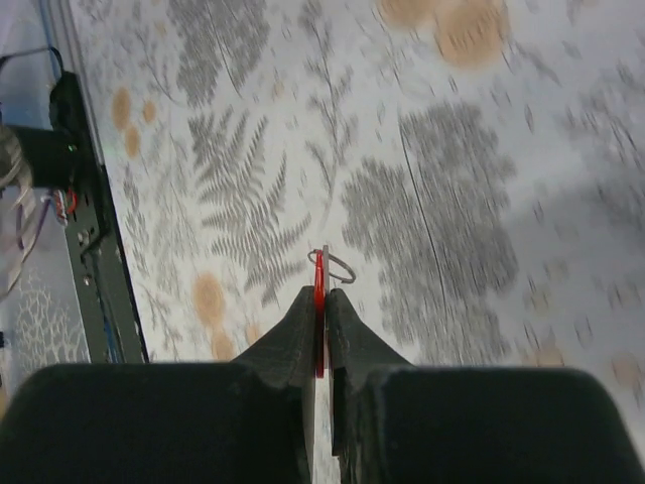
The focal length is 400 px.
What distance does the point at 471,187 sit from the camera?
170 mm

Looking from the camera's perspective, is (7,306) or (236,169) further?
(7,306)

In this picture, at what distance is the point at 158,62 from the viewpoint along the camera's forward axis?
1.072 feet

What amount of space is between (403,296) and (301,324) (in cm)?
10.2

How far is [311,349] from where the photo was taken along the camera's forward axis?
0.093 meters

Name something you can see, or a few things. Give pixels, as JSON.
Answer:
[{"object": "small red-headed key", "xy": [318, 277]}]

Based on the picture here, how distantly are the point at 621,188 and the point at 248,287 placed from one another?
0.684 ft

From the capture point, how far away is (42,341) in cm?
55.4

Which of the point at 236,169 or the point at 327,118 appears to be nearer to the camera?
the point at 327,118

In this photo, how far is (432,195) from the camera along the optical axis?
0.181 metres

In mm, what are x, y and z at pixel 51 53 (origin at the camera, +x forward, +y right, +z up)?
(472, -332, 233)

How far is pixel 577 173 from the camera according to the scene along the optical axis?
145mm

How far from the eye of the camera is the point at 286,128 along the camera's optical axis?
23.8 centimetres

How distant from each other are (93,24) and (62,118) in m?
0.106

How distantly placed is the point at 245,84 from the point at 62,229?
36.1cm

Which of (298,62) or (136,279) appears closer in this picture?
(298,62)

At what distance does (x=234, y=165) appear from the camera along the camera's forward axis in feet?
0.886

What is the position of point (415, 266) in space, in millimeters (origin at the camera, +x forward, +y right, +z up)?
(189, 43, -10)
